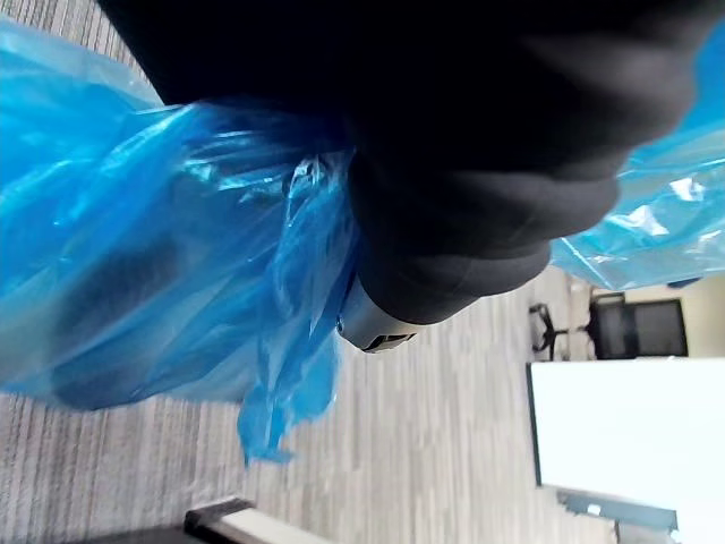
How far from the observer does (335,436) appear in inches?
32.42

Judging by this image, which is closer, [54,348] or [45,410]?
[54,348]

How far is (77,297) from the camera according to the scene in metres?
0.13

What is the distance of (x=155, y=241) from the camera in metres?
0.11

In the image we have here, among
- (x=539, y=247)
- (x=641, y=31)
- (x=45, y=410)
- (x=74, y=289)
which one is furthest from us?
(x=45, y=410)

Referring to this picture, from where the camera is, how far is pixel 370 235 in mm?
79

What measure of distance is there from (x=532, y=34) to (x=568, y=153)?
17 mm

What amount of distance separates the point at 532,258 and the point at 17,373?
21.4 centimetres

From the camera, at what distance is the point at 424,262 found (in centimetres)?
7.6

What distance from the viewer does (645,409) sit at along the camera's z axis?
1598mm

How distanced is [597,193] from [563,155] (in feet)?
0.04

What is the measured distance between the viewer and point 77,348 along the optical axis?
0.14m

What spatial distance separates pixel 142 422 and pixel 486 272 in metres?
0.63

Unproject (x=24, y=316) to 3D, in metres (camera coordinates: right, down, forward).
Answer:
(-0.134, 0.013, 0.131)

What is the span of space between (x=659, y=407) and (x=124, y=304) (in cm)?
208.1

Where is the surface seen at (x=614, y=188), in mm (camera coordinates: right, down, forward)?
(43, -17, 60)

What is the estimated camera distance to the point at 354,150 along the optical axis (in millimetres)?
86

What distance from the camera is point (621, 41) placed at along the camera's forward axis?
3.9 centimetres

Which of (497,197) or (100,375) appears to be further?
(100,375)

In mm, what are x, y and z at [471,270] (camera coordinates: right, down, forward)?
(22, -3, 75)

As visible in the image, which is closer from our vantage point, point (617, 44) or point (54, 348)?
point (617, 44)

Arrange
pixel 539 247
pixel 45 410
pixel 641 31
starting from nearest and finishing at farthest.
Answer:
pixel 641 31, pixel 539 247, pixel 45 410

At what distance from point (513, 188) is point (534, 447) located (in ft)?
6.30
